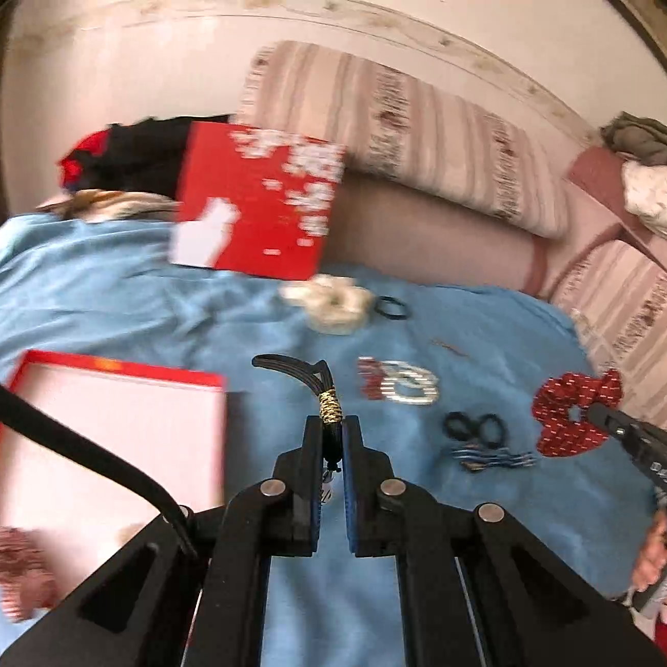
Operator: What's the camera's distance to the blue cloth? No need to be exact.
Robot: roughly 36 cm
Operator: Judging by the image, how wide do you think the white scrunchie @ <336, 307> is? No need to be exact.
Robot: roughly 12 cm
